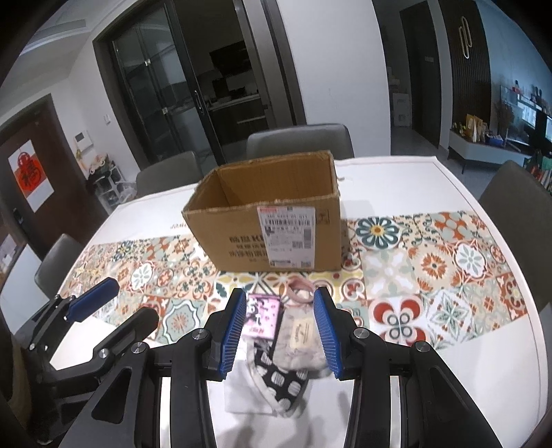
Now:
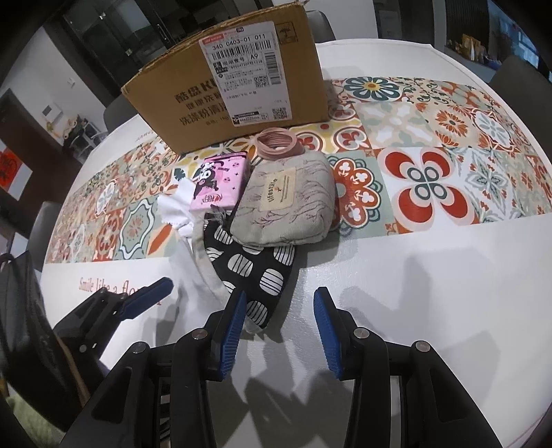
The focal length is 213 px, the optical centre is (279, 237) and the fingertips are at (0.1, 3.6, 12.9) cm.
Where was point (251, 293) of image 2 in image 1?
[282, 394]
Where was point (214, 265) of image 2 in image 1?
[263, 378]
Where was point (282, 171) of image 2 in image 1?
[304, 318]
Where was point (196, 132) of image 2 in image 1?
[239, 262]
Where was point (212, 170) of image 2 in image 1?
[256, 307]
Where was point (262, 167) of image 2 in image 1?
[290, 311]
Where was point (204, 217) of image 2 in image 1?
[254, 345]
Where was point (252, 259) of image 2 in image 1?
[283, 375]
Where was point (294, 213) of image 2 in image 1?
[311, 354]
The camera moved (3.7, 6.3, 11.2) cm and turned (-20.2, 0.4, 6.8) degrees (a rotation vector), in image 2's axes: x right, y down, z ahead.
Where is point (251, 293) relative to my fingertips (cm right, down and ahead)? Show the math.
Match in image 1: (282, 394)
Lens distortion: too large to triangulate
Depth by eye ≈ 12.7 cm
Right of the camera = (x - centre x) · depth / focal length = (251 - 279) · 12.7 / 213 = -1.7 cm
Down from the camera = (y - centre y) · depth / focal length = (293 - 237) · 12.7 / 213 = 3.3 cm
Offset = (right, down, depth) - fingertips = (-1.7, 3.3, 12.7) - (0.1, 3.6, 12.9) = (-1.8, -0.3, -0.2) cm
Between the fingers? yes
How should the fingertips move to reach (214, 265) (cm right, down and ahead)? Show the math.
Match in image 1: (263, 378)
Lens distortion: significant, but it mostly cancels in the depth
Without the rotation = (263, 378) rotated by (20.2, -0.4, -6.8) degrees = (274, 288)
Parallax in x = 274 - 214 = 60 px
Pixels from centre = 274 - 279 = -5 px
Depth = (focal length · move right - pixels from centre · move ahead) / parallax = (213 · 3.7 - (-5) · 11.2) / 60 = (788.1 - (-56)) / 60 = 844.1 / 60 = 14.1 cm
Right of the camera = (x - centre x) · depth / focal length = (214 - 279) · 14.1 / 213 = -4.3 cm
Down from the camera = (y - centre y) · depth / focal length = (265 - 237) · 14.1 / 213 = 1.9 cm
Offset = (right, down, depth) - fingertips = (-4.3, 1.9, 14.1) - (0.1, 3.6, 12.9) = (-4.4, -1.7, 1.2) cm
Between the fingers? no
